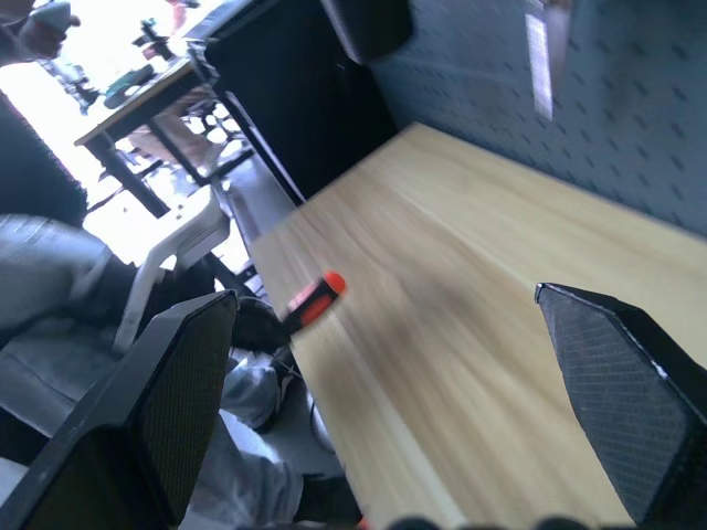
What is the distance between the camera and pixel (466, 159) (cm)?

It's roughly 46.4 cm from the lens.

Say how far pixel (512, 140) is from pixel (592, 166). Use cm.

Around 10.3 cm, point to point.

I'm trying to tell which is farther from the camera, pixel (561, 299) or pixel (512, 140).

Pixel (512, 140), it's more distant.

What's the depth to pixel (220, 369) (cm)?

I'd estimate 9.4 cm.

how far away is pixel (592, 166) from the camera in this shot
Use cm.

Maybe 35.2 cm.

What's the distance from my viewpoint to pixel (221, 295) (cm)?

The depth is 10.1 cm.

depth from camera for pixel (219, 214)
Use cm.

It's roughly 27.8 cm from the lens.

